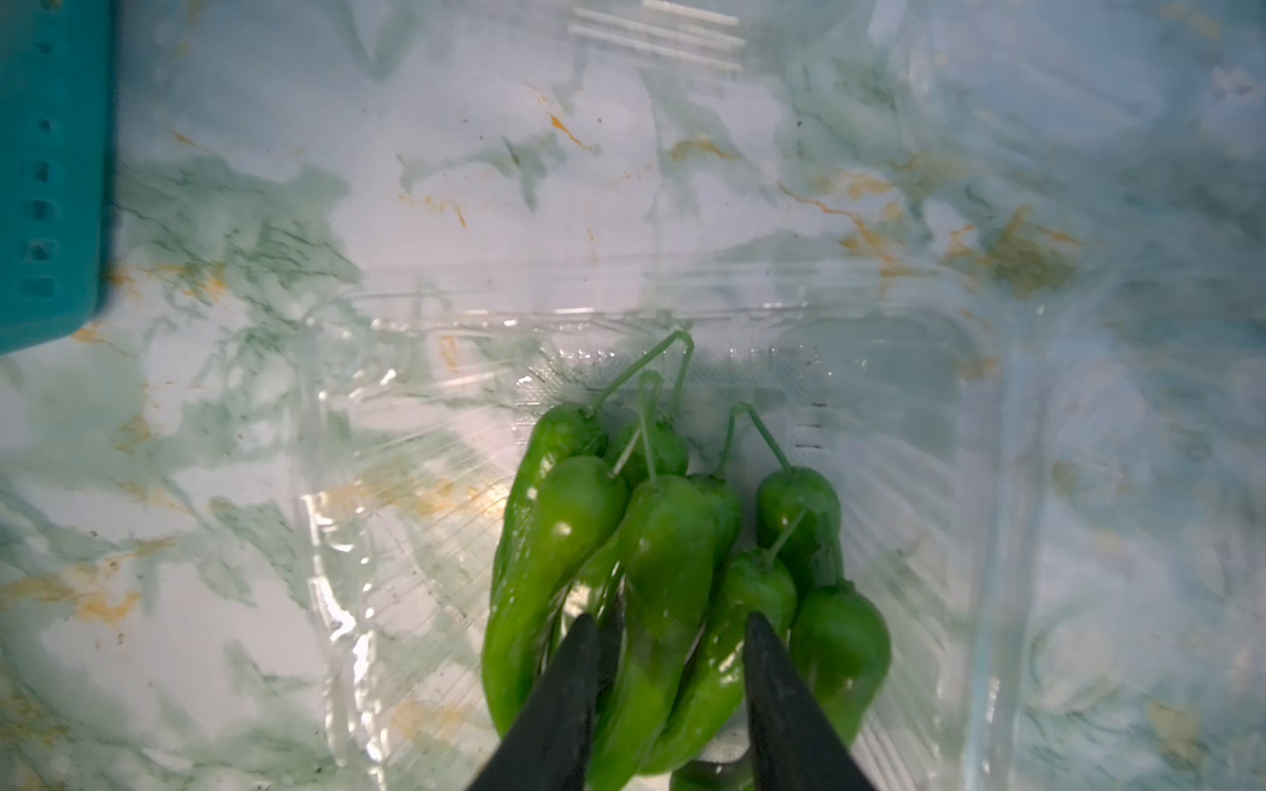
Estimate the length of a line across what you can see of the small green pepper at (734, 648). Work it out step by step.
Actual size ≈ 5.5 cm
Edge pixels: (689, 759), (773, 556)
Size in the image = sqrt((773 - 689)^2 + (759 - 556)^2) = 220 px
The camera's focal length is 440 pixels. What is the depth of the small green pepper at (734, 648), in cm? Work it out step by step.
Depth = focal length * actual size / size in the image = 440 * 5.5 / 220 = 11.0 cm
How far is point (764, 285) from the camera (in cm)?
13.2
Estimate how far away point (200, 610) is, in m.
0.165
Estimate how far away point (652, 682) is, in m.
0.106
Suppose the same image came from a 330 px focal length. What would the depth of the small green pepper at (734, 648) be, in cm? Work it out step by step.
Depth = focal length * actual size / size in the image = 330 * 5.5 / 220 = 8.2 cm
